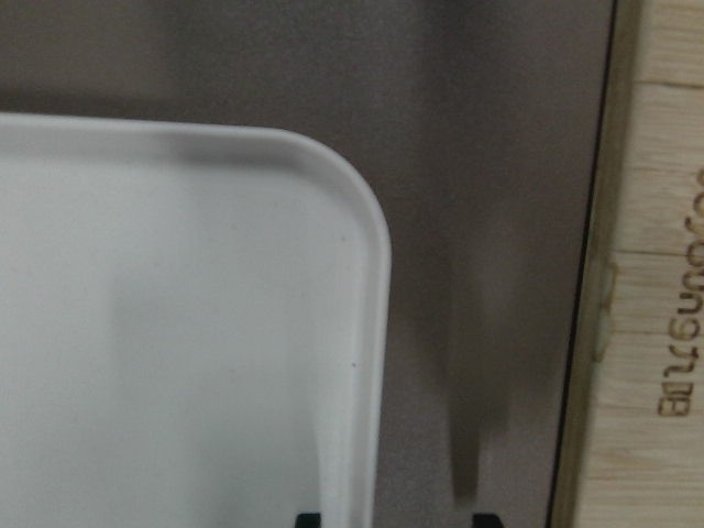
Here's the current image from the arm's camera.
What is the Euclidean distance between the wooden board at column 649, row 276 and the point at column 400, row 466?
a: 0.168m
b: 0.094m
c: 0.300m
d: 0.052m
b
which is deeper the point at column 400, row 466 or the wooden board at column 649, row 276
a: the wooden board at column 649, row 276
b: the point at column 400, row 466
b
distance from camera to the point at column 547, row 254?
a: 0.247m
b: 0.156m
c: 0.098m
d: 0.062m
b
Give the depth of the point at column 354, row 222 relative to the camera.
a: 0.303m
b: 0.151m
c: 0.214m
b
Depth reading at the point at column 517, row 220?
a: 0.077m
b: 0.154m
b
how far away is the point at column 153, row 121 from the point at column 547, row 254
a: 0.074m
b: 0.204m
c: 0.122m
c
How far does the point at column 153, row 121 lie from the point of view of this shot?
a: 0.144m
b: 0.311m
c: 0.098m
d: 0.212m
a
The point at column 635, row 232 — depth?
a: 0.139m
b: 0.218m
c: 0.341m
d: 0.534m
a
